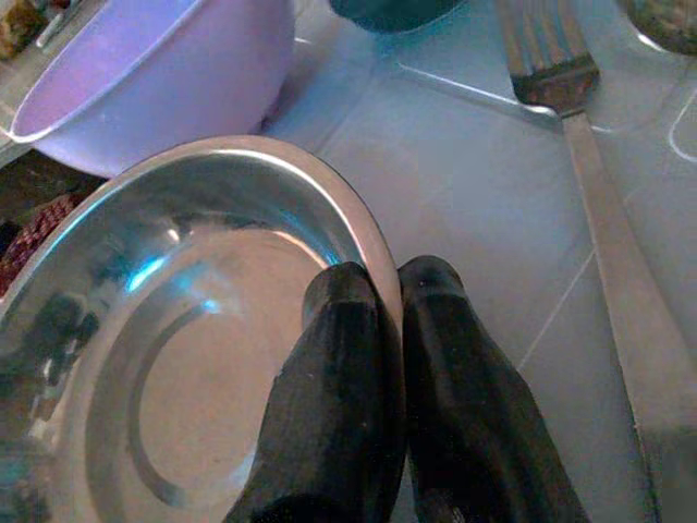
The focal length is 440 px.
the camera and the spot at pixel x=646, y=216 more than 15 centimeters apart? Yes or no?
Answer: no
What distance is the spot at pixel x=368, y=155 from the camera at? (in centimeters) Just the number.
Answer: 14.9
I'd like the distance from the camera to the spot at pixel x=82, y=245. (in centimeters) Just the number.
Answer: 15.4
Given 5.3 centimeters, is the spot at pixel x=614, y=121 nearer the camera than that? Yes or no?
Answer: no
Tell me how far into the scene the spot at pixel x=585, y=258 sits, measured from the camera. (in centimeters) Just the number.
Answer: 10.3
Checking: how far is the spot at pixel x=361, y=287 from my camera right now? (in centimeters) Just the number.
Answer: 8.1
